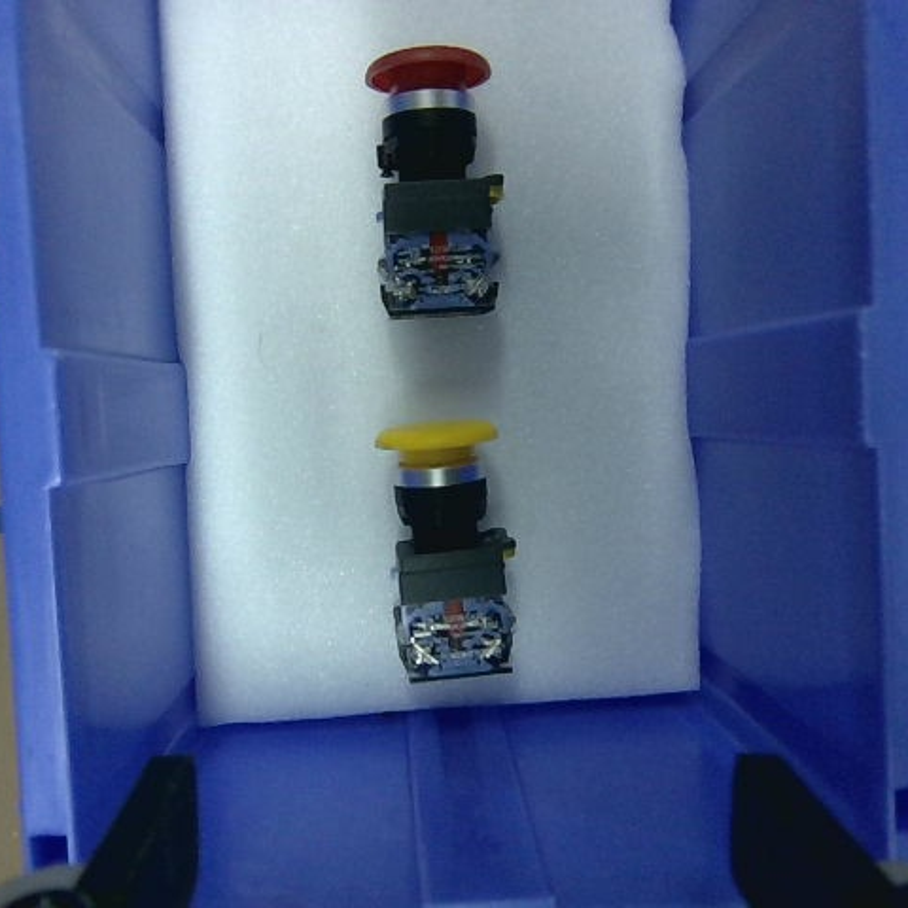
Question: For the TCP to reach the yellow button at <443, 549>, what translation is needed in the TCP frame? Reply in plain English.
Answer: The fingertips need to go 1 millimetre to the left, 17 millimetres up and 112 millimetres forward.

Question: Where is the red button at <436, 180> left-right relative to the gripper fingers, and how far? Reply in plain English.
Answer: 4 millimetres to the left, approximately.

Question: Would the gripper still be short of the red button at <436, 180> after advancing 300 millimetres in the direction it points?
Answer: nope

Question: Q: Based on the wrist camera image, which vertical direction must the end effector shift to point directly at the red button at <436, 180>? Reply in plain English.
Answer: Shift up, then it points at the red button at <436, 180>.

